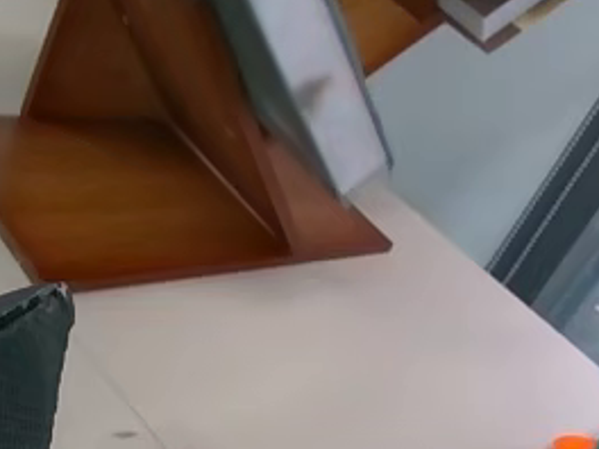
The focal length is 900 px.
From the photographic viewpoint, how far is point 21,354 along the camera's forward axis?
0.284ft

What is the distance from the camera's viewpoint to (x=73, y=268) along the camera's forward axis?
0.459m

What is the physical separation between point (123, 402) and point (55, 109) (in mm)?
231

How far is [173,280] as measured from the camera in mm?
500

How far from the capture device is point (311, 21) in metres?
0.371

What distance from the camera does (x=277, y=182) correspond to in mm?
537

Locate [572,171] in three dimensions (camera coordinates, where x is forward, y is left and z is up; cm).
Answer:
(90.0, -27.5, 5.4)

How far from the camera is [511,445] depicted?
0.509m

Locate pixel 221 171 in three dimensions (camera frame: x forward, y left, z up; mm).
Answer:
(601, 52, 36)

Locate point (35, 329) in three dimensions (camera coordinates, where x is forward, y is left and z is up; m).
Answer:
(0.092, 0.027, -0.011)

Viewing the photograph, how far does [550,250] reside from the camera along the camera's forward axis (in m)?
0.923

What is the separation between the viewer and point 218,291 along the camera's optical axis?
1.678 feet

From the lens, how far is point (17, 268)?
0.449 metres
